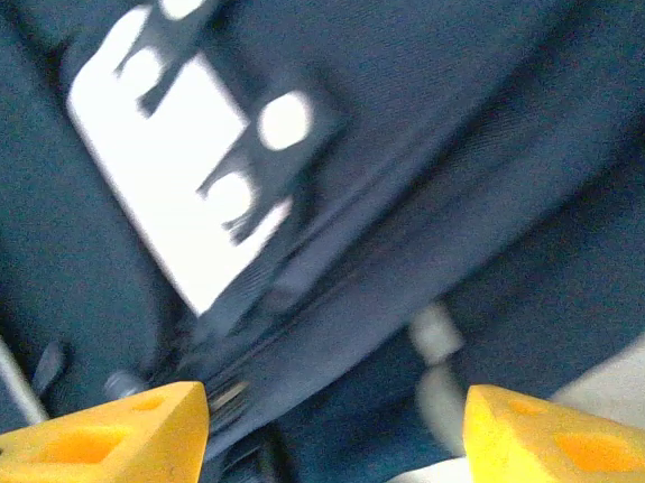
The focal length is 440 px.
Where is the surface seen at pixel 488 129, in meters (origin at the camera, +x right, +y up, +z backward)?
(0.040, 0.027, -0.106)

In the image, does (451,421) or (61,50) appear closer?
(451,421)

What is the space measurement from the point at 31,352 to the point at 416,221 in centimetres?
18.7

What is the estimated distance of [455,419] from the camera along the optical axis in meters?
0.118

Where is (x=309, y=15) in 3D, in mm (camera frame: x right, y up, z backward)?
(-4, 64, -126)

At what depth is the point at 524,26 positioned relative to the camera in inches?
3.81

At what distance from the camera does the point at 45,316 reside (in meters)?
0.194

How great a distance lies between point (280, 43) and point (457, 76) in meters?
0.054

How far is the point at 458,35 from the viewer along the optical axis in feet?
0.339

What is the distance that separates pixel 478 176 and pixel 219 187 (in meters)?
0.082

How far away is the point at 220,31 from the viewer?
143mm

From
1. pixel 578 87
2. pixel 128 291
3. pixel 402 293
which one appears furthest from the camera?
pixel 128 291

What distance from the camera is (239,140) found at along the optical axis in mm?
141

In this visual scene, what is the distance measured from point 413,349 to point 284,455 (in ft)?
0.225

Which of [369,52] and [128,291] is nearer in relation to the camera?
[369,52]

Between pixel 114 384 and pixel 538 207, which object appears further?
pixel 114 384

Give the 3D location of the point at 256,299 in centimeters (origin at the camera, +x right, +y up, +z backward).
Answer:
(-2.2, -1.9, -14.5)

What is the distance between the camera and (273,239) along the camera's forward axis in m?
0.139

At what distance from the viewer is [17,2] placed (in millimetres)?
202

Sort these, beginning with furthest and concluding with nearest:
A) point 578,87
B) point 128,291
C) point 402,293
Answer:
point 128,291 > point 402,293 > point 578,87

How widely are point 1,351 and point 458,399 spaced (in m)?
0.205

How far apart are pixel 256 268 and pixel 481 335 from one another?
0.071m

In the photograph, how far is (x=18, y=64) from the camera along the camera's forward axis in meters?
0.201
